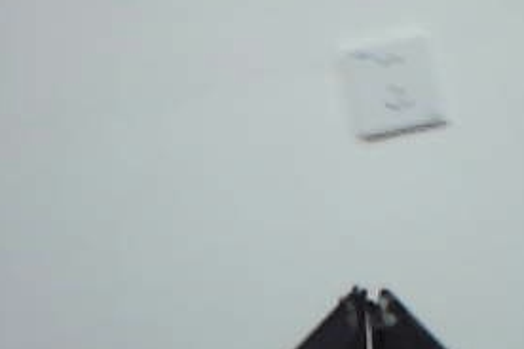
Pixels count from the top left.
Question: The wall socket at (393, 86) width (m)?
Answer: About 0.090 metres across.

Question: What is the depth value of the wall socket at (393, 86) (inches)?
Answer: Around 31.9 inches.

